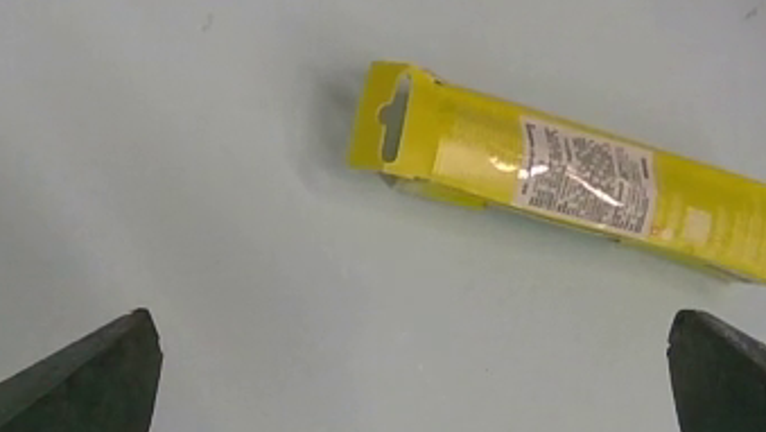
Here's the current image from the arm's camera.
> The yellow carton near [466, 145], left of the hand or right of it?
right
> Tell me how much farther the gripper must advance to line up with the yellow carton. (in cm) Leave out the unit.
12
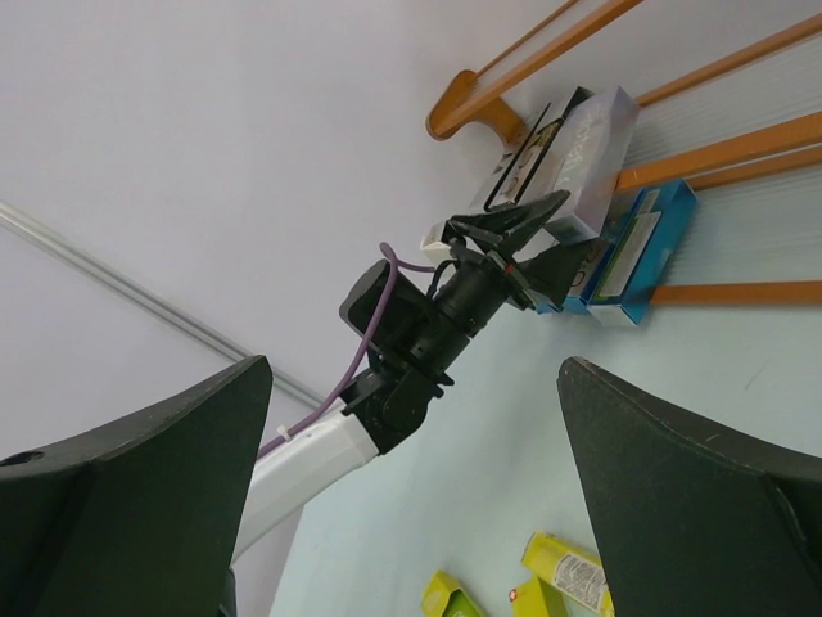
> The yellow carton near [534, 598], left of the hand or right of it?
right
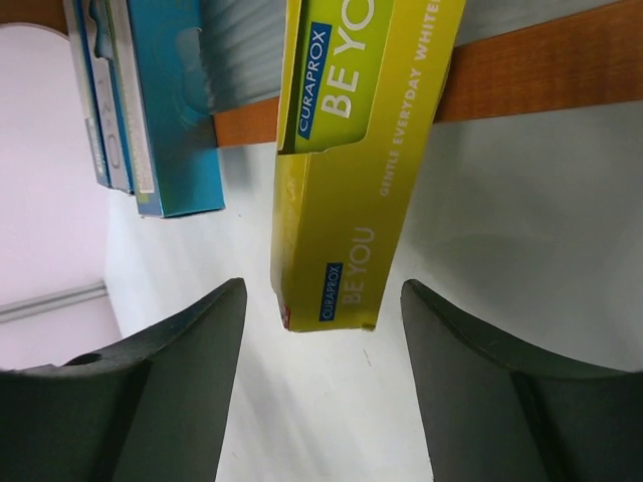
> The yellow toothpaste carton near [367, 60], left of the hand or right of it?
right
